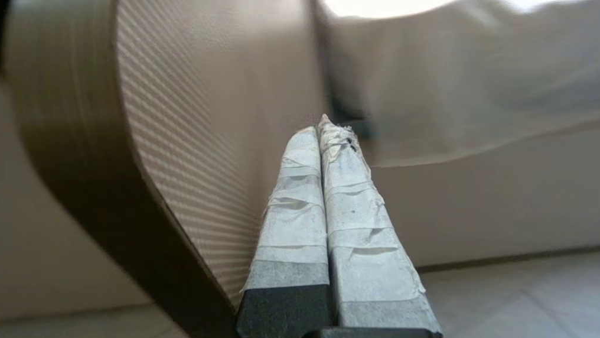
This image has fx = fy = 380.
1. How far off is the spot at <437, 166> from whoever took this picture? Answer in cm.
66.5 cm
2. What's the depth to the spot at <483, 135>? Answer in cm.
63.3 cm
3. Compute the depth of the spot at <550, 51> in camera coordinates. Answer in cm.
57.9 cm
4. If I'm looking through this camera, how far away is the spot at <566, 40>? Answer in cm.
57.0 cm
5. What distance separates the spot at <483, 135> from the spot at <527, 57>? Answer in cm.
13.2 cm
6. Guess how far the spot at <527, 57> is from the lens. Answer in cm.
58.3 cm
